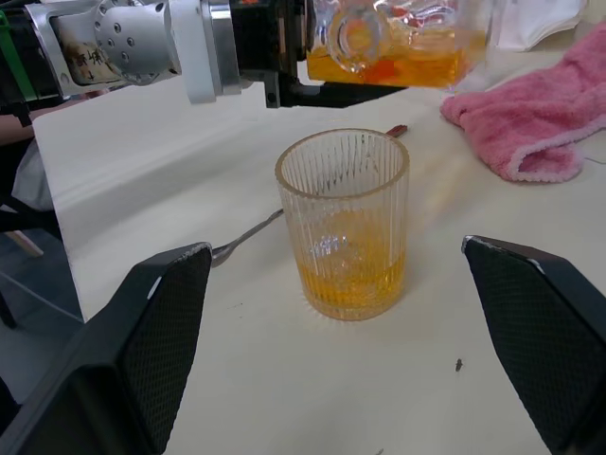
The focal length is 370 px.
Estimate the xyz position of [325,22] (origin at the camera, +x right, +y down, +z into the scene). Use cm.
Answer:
(0.9, -9.8, 18.2)

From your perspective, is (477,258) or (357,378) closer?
(477,258)

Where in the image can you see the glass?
(343, 223)

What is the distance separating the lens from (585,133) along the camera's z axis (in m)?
0.328

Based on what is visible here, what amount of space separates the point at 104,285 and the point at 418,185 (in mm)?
261

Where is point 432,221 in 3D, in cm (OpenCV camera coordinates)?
(9.5, -0.1, 28.2)

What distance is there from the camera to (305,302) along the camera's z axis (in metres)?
0.244

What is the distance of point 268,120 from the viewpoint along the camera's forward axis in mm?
448

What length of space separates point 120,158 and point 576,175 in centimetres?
45.1

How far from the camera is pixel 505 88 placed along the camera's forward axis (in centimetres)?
35.4

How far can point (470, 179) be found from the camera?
31.3cm

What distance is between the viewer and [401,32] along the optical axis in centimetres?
17.2

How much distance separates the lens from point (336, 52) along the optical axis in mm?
184

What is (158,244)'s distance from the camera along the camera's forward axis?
1.001 feet

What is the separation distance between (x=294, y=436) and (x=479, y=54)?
208 millimetres

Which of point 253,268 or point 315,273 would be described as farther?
point 253,268

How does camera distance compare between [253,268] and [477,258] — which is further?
[253,268]

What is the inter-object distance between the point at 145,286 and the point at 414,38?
0.162m
